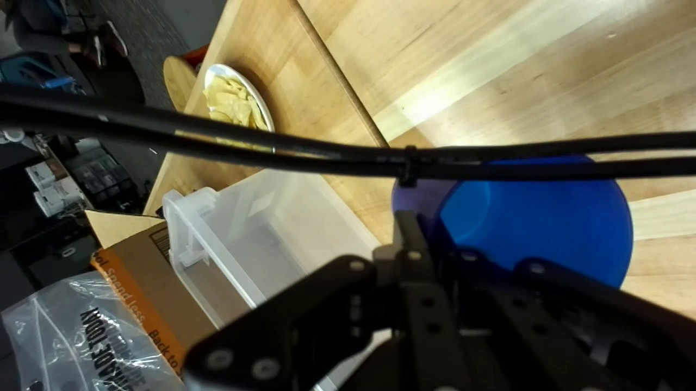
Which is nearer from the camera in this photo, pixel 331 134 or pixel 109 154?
pixel 331 134

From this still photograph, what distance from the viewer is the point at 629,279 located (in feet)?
0.881

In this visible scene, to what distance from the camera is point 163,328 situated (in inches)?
21.42

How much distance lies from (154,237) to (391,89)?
45.5cm

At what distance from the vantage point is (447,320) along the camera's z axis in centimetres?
8.9

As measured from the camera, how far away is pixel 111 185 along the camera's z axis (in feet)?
16.578

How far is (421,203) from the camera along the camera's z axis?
0.168 meters

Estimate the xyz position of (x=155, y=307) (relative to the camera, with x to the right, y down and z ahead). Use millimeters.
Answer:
(-268, 156, 554)

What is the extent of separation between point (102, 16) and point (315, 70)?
13.623ft

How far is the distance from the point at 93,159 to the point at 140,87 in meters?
2.015

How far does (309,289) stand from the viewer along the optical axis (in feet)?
0.348

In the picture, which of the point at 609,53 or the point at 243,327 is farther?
the point at 609,53

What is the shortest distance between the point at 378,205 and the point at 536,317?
1.088 ft

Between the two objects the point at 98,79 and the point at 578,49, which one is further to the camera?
the point at 98,79

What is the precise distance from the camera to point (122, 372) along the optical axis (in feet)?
1.933

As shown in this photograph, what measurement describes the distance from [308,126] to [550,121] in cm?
25.7

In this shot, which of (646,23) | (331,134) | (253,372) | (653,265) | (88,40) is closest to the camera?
(253,372)

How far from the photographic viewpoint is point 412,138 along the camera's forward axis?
340 millimetres

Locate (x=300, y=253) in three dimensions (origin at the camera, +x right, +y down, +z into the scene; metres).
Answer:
(-0.071, 0.086, 0.597)

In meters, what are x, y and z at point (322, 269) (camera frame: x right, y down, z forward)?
(-0.008, 0.022, 0.116)

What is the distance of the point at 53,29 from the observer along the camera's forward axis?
11.309ft

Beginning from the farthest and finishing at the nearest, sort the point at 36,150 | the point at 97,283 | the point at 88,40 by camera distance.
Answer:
the point at 36,150 > the point at 88,40 > the point at 97,283

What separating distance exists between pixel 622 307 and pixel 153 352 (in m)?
0.667
